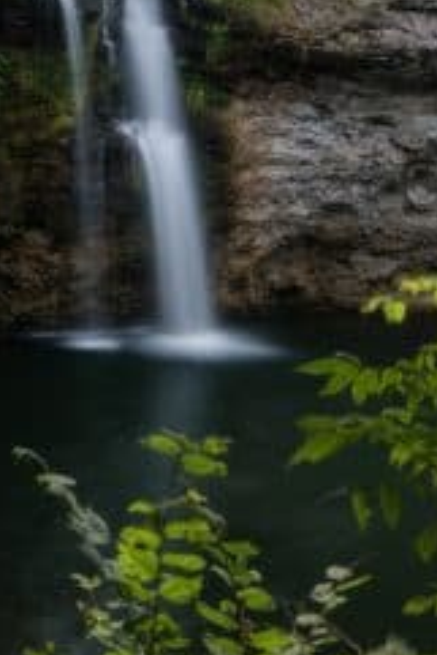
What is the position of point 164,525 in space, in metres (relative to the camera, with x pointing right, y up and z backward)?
(-0.12, -0.44, -2.50)

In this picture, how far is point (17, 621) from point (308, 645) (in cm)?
606

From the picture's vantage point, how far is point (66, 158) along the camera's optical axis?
18188 mm

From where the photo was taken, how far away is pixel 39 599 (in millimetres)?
8992

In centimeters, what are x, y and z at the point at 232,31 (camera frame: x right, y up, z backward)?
(24, 517, -1868)

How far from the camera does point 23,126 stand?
17.6 metres

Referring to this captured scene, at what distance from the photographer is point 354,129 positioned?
63.5 feet

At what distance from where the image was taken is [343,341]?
1787 cm

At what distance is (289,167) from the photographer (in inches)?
754

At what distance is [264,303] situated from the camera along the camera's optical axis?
64.0 feet

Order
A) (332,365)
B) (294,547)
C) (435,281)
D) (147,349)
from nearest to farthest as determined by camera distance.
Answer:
(332,365) → (435,281) → (294,547) → (147,349)

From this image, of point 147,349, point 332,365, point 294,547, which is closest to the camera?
point 332,365

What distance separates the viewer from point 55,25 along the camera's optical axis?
17991mm

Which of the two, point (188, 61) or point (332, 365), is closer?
point (332, 365)

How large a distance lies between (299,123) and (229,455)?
8.55 metres

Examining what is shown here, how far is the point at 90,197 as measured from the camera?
60.5 feet

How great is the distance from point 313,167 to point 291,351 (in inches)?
151

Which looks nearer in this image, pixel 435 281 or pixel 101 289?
pixel 435 281

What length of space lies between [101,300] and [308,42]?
577 centimetres

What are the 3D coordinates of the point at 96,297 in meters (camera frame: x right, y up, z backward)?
(-2.09, 0.53, -18.82)

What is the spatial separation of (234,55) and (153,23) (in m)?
1.56

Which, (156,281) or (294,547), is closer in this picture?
(294,547)

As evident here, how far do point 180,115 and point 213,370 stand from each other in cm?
515
